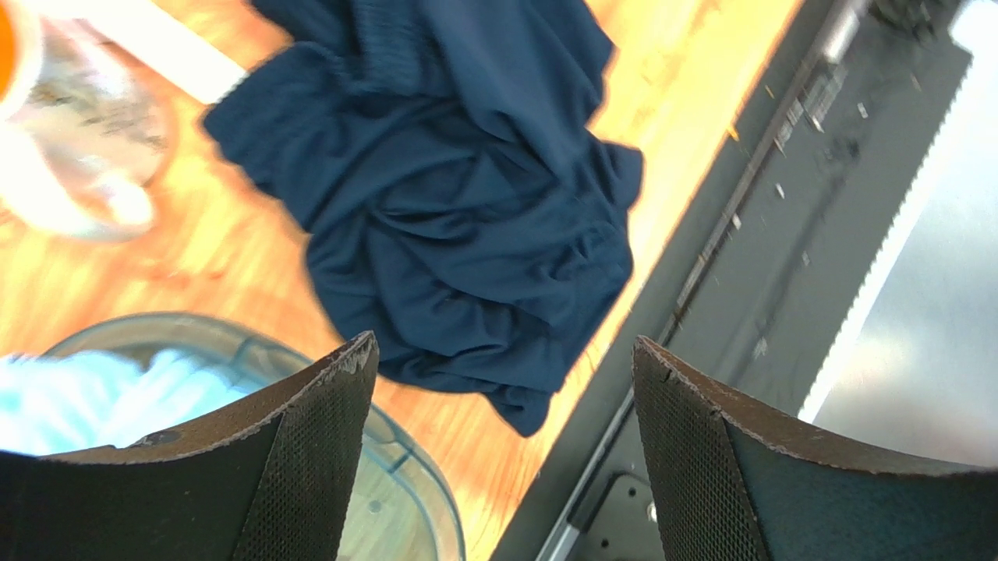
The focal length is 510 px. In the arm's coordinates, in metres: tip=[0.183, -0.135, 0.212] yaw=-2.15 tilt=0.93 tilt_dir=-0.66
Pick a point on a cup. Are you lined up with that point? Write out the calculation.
Cup: at (81, 115)
Spot straight below the gripper: (474, 329)
Error right in the picture ≈ -0.198 m
Error up in the picture ≈ 0.106 m
Picture right, in the arm's axes = (cos(yaw), sin(yaw)) = (cos(-2.15), sin(-2.15)) = (-0.547, -0.837)
Picture up, in the arm's axes = (-sin(yaw), cos(yaw)) = (0.837, -0.547)
Move = error right × picture right + error up × picture up = -0.198 × (-0.547, -0.837) + 0.106 × (0.837, -0.547) = (0.197, 0.108) m
Target = tip + move = (0.183, -0.135) + (0.197, 0.108) = (0.380, -0.027) m
Distance to move = √(0.197² + 0.108²) = 0.225 m
Lined up (within 0.02 m)? 0.225 ≥ 0.02, so no
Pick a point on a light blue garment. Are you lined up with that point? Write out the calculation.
Light blue garment: at (81, 400)
Spot straight below the gripper: (474, 329)
Error right in the picture ≈ -0.184 m
Error up in the picture ≈ -0.032 m
Picture right, in the arm's axes = (cos(yaw), sin(yaw)) = (cos(-2.15), sin(-2.15)) = (-0.547, -0.837)
Picture up, in the arm's axes = (-sin(yaw), cos(yaw)) = (0.837, -0.547)
Move = error right × picture right + error up × picture up = -0.184 × (-0.547, -0.837) + (-0.032) × (0.837, -0.547) = (0.074, 0.172) m
Target = tip + move = (0.183, -0.135) + (0.074, 0.172) = (0.257, 0.037) m
Distance to move = √(0.074² + 0.172²) = 0.187 m
Lined up (within 0.02 m)? 0.187 ≥ 0.02, so no
